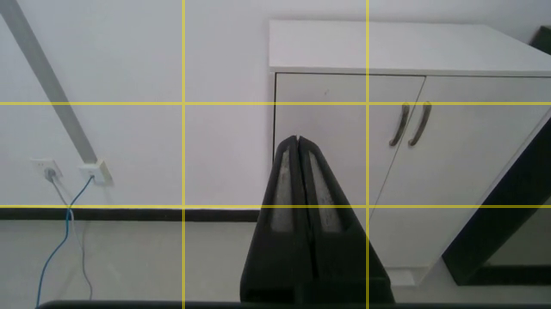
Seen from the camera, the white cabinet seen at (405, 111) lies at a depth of 406 millimetres.
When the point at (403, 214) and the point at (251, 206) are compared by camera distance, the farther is the point at (251, 206).
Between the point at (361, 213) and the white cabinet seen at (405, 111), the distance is 244 millimetres.
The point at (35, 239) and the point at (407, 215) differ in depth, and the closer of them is the point at (407, 215).
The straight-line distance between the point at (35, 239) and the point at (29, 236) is 24 millimetres.
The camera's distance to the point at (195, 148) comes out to 742 millimetres.
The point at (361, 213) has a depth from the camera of 571 millimetres.
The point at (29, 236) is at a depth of 890 millimetres.
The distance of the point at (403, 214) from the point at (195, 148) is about 519 millimetres.
